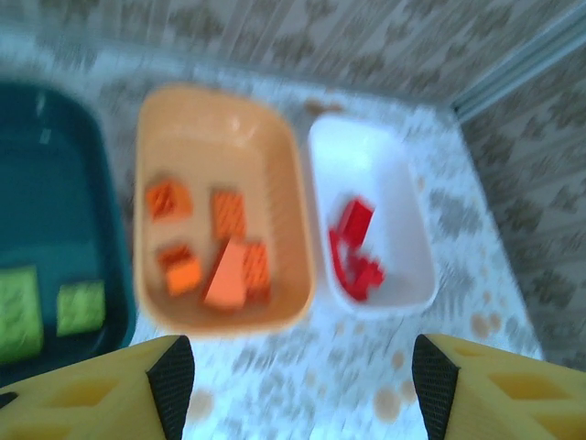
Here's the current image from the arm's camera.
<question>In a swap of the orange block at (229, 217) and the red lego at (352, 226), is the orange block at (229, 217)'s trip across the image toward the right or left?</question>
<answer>right</answer>
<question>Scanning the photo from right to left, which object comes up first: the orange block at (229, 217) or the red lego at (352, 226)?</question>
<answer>the red lego</answer>
